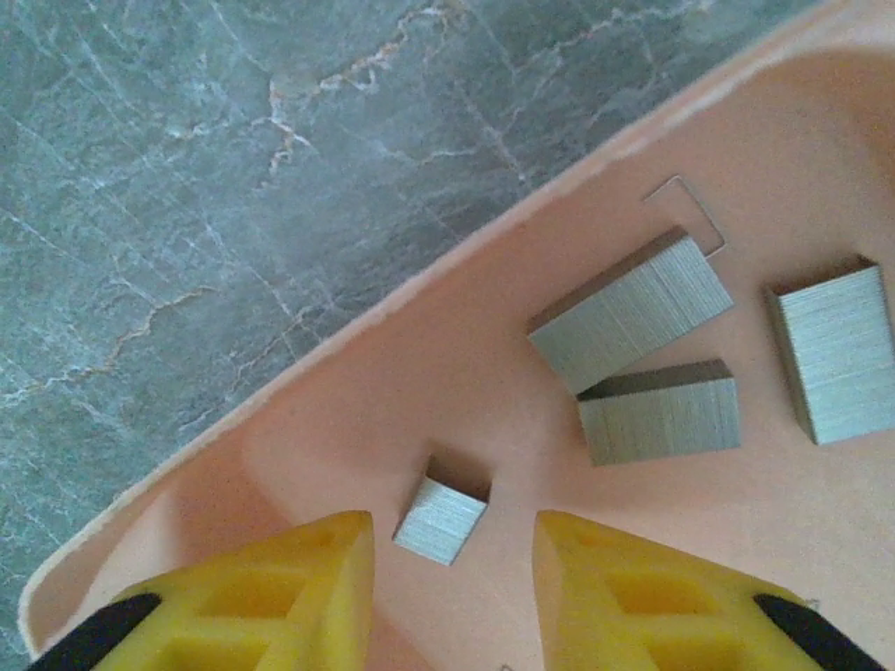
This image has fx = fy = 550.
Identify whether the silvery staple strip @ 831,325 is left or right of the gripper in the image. right
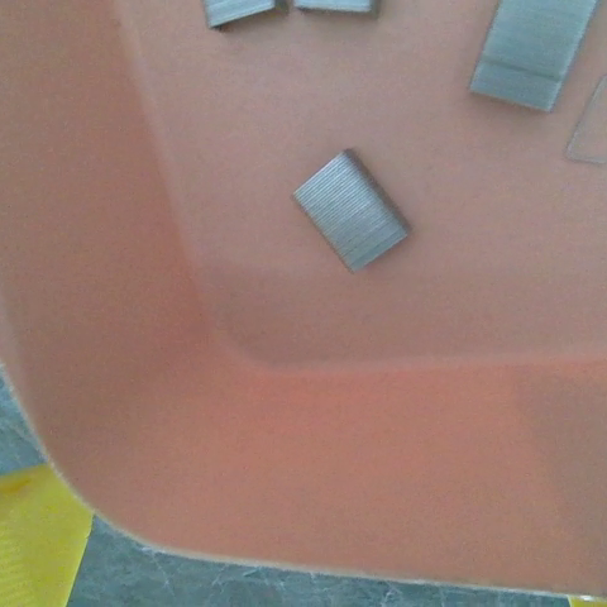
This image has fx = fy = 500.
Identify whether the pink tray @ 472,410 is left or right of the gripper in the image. right
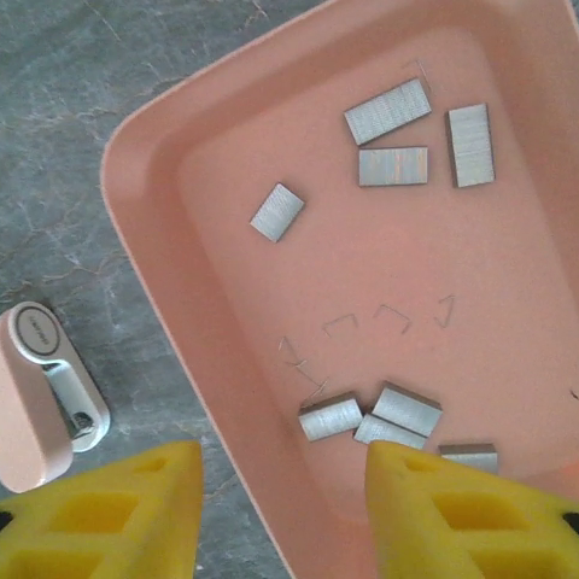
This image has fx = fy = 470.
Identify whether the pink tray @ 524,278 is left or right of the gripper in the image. right
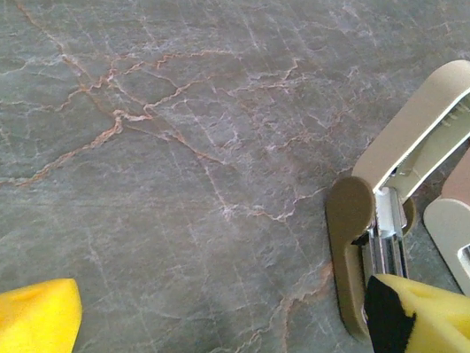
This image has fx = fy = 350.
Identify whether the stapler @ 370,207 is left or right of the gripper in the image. right
